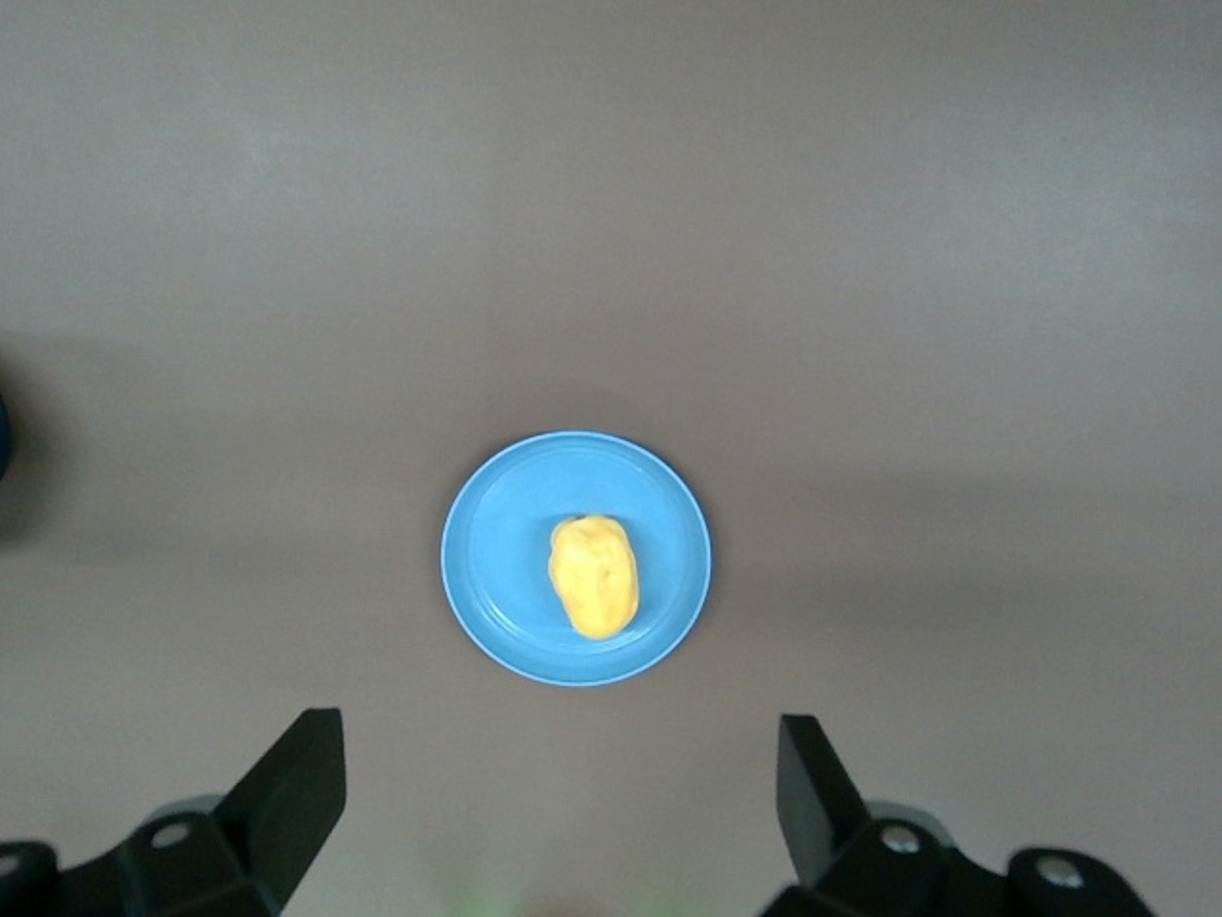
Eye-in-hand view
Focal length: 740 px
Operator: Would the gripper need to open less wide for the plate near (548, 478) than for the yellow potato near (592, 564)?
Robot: No
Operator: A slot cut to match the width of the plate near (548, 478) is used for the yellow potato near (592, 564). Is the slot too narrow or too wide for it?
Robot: Too wide
